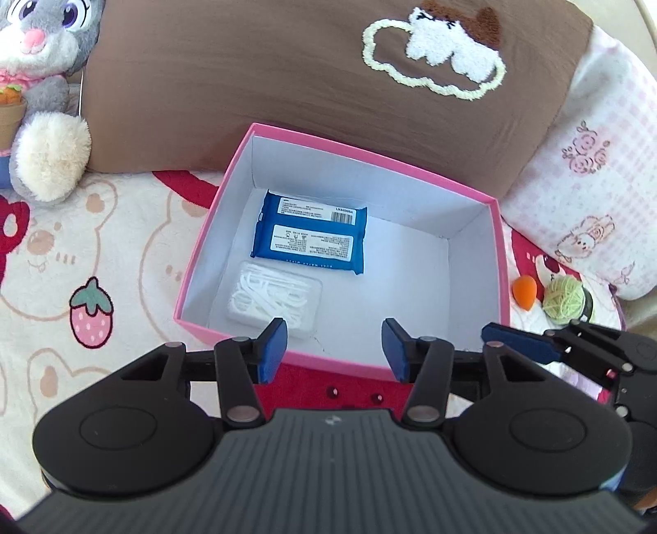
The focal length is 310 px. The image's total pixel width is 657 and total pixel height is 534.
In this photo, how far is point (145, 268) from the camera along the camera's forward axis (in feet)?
0.976

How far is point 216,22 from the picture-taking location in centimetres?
23.5

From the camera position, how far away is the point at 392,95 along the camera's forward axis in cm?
28.3

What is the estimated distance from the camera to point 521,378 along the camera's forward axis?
7.2cm

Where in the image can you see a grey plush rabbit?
[40,81]

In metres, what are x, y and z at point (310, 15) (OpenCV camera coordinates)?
(-0.021, -0.236, 0.237)

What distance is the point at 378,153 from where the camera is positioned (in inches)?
12.82

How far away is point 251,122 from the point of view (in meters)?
0.297

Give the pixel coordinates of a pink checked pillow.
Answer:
[596,164]

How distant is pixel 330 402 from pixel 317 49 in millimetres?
357

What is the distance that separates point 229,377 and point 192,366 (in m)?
0.021

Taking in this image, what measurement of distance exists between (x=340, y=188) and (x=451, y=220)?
148 millimetres

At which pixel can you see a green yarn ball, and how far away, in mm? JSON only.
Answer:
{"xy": [565, 302], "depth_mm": 357}

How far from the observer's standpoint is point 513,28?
0.707 feet

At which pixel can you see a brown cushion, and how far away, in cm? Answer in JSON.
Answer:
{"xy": [288, 74], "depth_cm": 27.0}

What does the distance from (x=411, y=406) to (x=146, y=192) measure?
0.386m

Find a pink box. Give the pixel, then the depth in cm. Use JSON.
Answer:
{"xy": [370, 154], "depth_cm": 29.7}

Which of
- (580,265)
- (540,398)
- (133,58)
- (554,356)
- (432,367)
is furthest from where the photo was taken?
(580,265)

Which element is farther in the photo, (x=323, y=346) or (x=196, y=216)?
(x=196, y=216)

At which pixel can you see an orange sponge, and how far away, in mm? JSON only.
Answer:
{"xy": [524, 292], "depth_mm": 388}

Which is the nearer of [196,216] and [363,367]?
[363,367]

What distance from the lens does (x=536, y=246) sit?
1.525ft

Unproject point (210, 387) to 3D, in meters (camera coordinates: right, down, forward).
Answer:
(-0.119, 0.132, 0.264)
